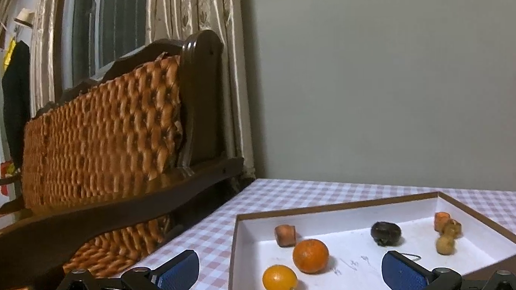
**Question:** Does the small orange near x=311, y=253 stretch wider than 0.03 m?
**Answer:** yes

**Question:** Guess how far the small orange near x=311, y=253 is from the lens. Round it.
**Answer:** about 0.31 m

